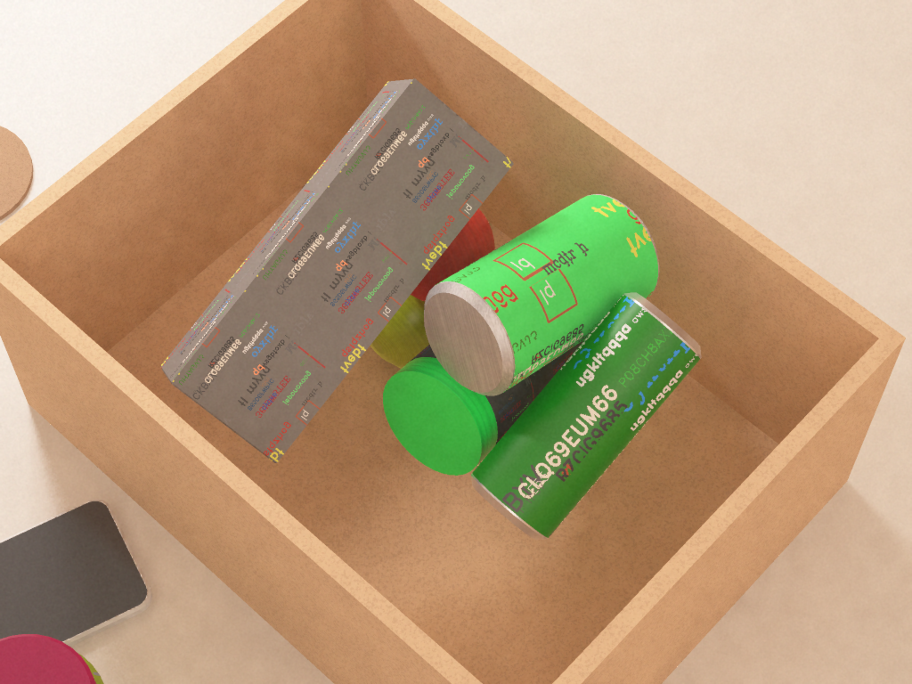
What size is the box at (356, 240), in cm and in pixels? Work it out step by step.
Real size: about 20.3 cm
Edge pixels: (215, 418), (457, 115)
Size in pixels = sqrt((457 - 215)^2 + (418 - 115)^2) = 388 px
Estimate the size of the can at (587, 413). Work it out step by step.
Real size: about 13.3 cm
Edge pixels: (502, 514), (668, 318)
Size in pixels = sqrt((668 - 502)^2 + (514 - 318)^2) = 257 px
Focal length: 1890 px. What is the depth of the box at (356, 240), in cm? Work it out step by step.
Depth = focal length * real size / size in pixels = 1890 * 20.3 / 388 = 98.9 cm
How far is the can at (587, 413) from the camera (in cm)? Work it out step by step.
Depth = focal length * real size / size in pixels = 1890 * 13.3 / 257 = 97.8 cm
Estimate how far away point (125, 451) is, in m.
1.06
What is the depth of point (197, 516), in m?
1.04
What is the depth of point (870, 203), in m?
1.24
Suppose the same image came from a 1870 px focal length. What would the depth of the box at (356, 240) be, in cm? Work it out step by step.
Depth = focal length * real size / size in pixels = 1870 * 20.3 / 388 = 97.8 cm
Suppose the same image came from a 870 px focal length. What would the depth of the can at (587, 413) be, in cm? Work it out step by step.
Depth = focal length * real size / size in pixels = 870 * 13.3 / 257 = 45.0 cm
